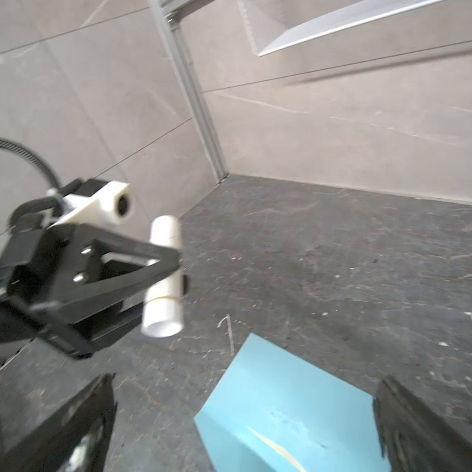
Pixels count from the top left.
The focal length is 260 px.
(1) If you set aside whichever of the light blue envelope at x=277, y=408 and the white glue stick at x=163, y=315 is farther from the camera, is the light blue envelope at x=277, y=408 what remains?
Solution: no
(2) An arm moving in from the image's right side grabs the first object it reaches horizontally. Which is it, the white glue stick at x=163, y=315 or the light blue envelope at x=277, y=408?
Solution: the light blue envelope
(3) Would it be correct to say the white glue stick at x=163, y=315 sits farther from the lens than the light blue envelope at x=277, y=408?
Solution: no
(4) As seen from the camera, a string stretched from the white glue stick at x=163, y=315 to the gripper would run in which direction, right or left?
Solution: right
